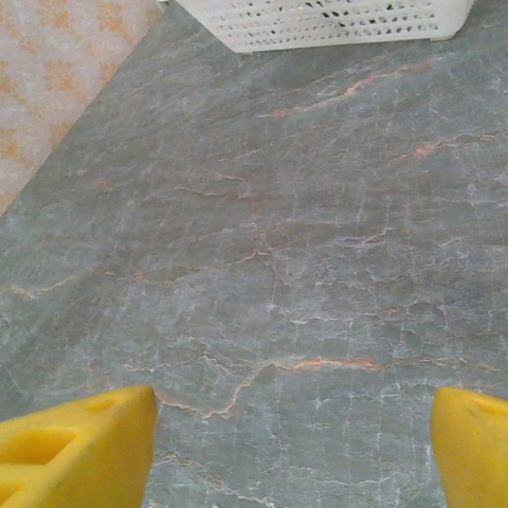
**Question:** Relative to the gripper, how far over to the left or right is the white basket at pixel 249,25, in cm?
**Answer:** Close to 5 cm left.

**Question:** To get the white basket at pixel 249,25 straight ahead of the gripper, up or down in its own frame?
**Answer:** Move up.

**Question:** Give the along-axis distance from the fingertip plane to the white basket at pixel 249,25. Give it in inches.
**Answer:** Still 17 in.

